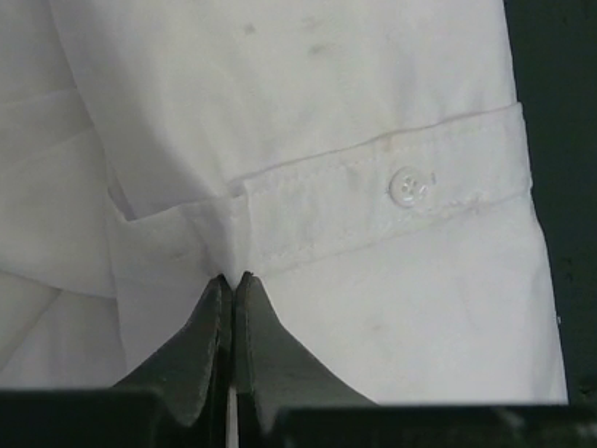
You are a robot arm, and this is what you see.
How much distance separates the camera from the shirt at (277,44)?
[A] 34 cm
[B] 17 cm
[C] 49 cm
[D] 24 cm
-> B
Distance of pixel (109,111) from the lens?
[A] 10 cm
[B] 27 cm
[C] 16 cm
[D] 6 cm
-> C
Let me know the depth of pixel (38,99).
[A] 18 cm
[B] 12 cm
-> A
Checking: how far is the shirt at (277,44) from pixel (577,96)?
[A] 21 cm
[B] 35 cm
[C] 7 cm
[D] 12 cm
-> D
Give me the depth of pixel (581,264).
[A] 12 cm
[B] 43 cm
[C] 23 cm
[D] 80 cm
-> C
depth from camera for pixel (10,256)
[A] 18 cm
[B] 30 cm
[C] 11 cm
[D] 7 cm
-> A
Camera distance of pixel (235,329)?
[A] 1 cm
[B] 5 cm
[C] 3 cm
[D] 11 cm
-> D
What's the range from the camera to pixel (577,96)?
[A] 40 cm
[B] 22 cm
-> B
